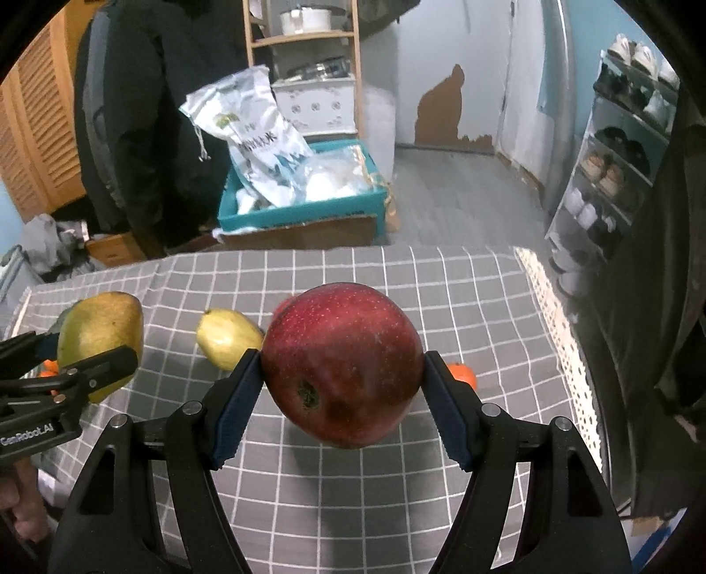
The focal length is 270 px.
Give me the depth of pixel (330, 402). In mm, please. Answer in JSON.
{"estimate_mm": 91}
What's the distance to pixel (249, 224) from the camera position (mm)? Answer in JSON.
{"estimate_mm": 514}
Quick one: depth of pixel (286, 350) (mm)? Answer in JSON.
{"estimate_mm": 100}
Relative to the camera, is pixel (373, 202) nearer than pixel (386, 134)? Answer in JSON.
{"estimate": true}
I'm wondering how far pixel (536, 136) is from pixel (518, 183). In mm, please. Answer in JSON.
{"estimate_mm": 326}
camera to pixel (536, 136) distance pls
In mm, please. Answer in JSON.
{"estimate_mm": 1090}
